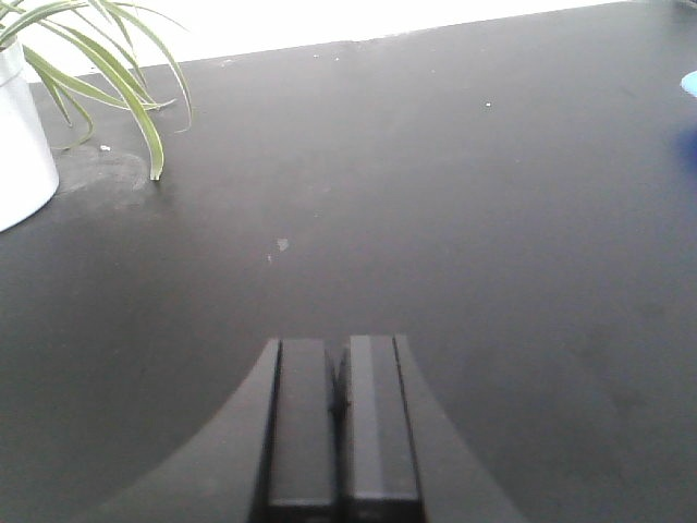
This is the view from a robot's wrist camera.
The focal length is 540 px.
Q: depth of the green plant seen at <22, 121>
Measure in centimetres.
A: The green plant seen at <22, 121> sits about 44.9 centimetres away.
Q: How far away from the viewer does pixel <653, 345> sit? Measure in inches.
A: The camera is 10.8 inches from pixel <653, 345>.
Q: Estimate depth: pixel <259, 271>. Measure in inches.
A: 14.4 inches.
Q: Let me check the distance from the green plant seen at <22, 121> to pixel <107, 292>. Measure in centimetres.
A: Around 18.9 centimetres.
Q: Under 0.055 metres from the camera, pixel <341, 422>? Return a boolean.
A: False
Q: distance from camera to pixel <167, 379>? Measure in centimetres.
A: It's about 29.8 centimetres away.
